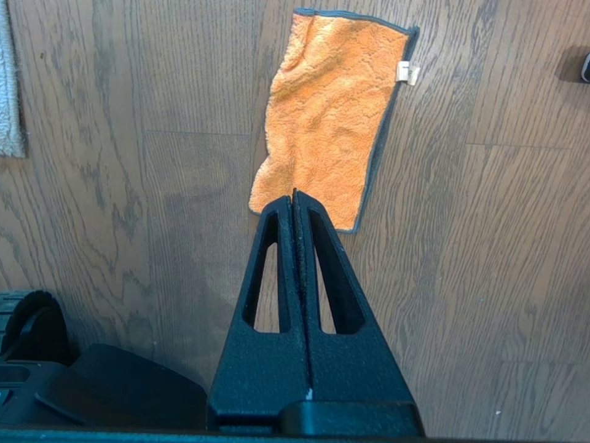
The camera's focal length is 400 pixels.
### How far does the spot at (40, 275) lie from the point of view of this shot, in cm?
50.8 cm

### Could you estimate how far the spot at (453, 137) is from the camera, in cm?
47.8 cm

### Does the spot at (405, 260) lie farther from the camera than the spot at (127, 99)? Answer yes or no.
Yes

